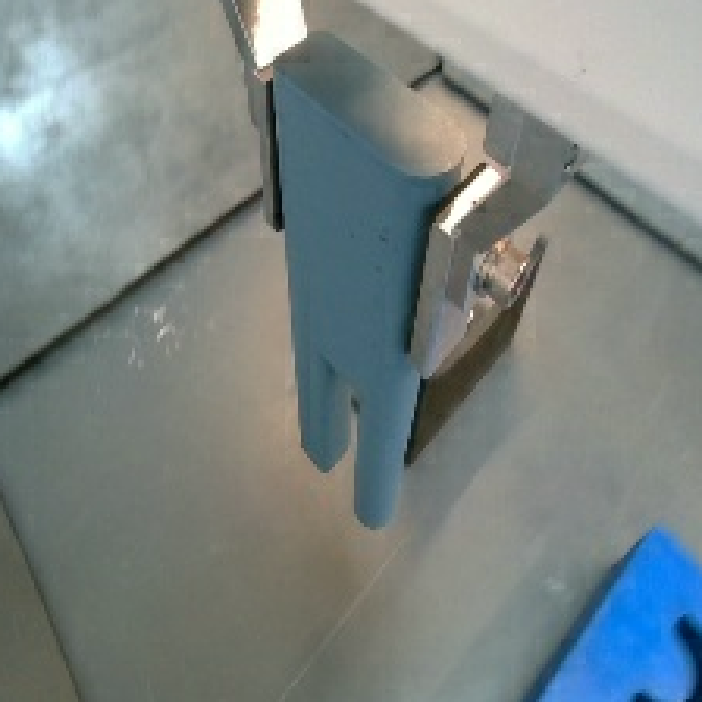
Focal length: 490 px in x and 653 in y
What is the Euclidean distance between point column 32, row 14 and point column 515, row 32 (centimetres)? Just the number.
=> 40.1
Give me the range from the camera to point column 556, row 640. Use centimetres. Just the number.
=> 27.8
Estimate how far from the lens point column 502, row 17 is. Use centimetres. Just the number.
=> 7.5
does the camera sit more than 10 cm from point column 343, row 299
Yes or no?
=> yes
